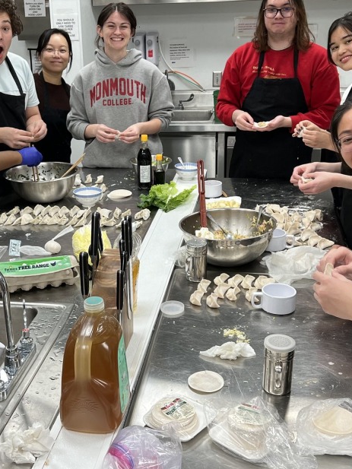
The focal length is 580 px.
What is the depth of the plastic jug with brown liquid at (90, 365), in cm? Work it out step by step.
Endpoints: (97, 296), (91, 433)
True size ≈ 30.8 cm
Size in the image = √((97 - 91)² + (433 - 296)²) = 137 px
Depth = focal length · true size / size in the image = 580 · 30.8 / 137 = 130.4 cm
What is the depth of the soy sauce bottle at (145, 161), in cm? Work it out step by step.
Endpoints: (143, 134), (144, 189)
True size ≈ 30.2 cm
Size in the image = √((144 - 143)² + (189 - 134)²) = 55 px
Depth = focal length · true size / size in the image = 580 · 30.2 / 55 = 318.5 cm
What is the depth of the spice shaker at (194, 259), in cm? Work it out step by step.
Endpoints: (196, 237), (195, 282)
True size ≈ 16.1 cm
Size in the image = √((196 - 195)² + (282 - 237)²) = 45 px
Depth = focal length · true size / size in the image = 580 · 16.1 / 45 = 207.5 cm
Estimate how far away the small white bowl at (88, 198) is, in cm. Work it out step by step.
Endpoints: (72, 195), (103, 195)
True size ≈ 15.3 cm
Size in the image = 103 - 72 = 31 px
Depth = focal length · true size / size in the image = 580 · 15.3 / 31 = 286.3 cm
